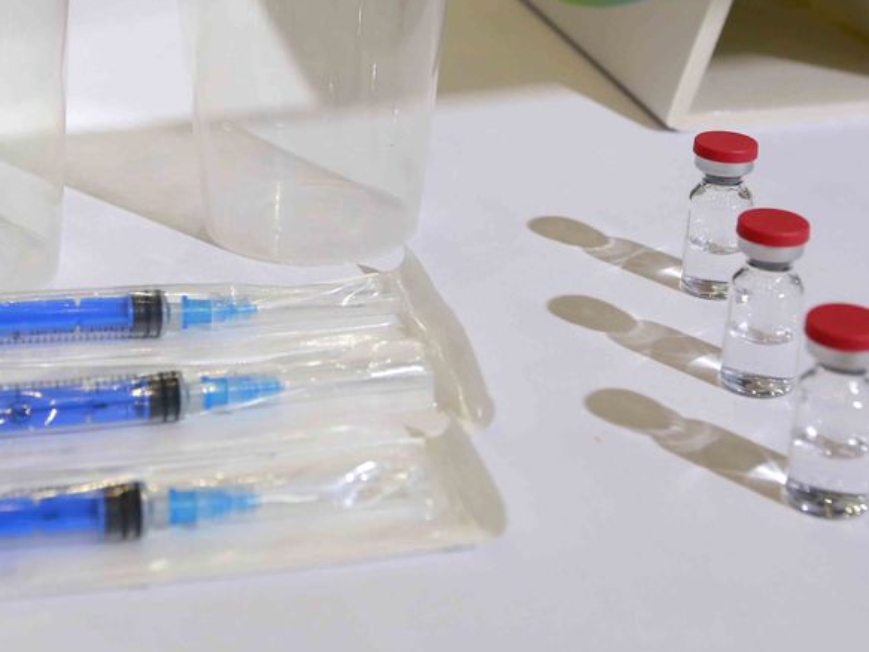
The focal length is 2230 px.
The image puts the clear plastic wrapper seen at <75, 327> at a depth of 47.2 cm.
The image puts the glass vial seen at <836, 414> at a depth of 43.6 cm.
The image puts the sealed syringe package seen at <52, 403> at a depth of 44.5 cm.
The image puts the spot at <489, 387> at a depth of 46.8 cm.
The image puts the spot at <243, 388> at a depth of 45.2 cm.
